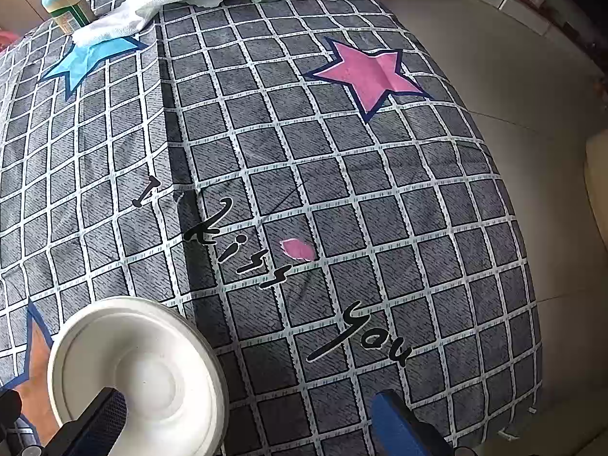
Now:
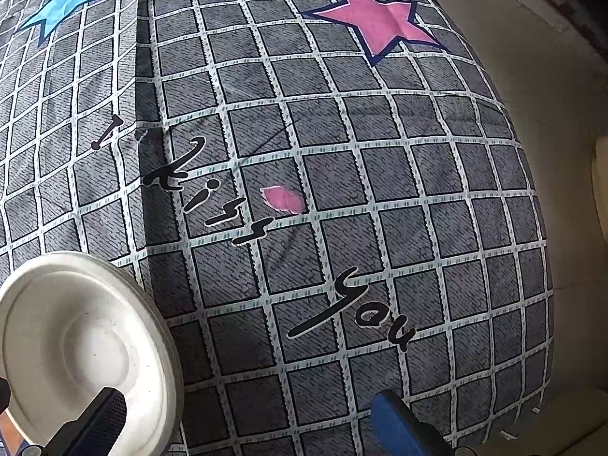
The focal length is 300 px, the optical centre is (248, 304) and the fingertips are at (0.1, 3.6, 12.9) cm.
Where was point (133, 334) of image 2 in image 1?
[180, 364]
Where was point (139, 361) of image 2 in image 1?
[185, 387]
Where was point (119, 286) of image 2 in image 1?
[174, 325]
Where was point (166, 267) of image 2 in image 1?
[207, 308]
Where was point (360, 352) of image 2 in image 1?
[366, 370]
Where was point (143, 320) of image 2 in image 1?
[197, 350]
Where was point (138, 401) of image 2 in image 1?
[184, 421]
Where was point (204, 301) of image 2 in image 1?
[238, 335]
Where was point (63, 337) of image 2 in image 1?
[114, 369]
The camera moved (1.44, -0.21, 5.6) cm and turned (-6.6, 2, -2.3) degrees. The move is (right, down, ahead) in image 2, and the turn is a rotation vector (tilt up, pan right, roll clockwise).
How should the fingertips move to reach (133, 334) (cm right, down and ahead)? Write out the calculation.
In image 1: (180, 364)
Lens distortion: too large to triangulate
Depth by eye ~ 22.0 cm
Right of the camera ~ -8.9 cm
Down from the camera ~ 2.3 cm
From the fingertips = (right, down, depth) - fingertips = (-8.9, 2.3, 22.0) - (0.1, 3.6, 12.9) = (-9.0, -1.3, 9.1) cm
If I closed now, would that point be between the fingertips? no
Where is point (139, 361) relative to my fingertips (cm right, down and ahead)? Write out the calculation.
In image 1: (185, 387)
Lens distortion: too large to triangulate
Depth by eye ~ 22.4 cm
Right of the camera ~ -8.7 cm
Down from the camera ~ 4.6 cm
From the fingertips = (right, down, depth) - fingertips = (-8.7, 4.6, 22.4) - (0.1, 3.6, 12.9) = (-8.8, 1.0, 9.5) cm
If I closed now, would that point be between the fingertips? no
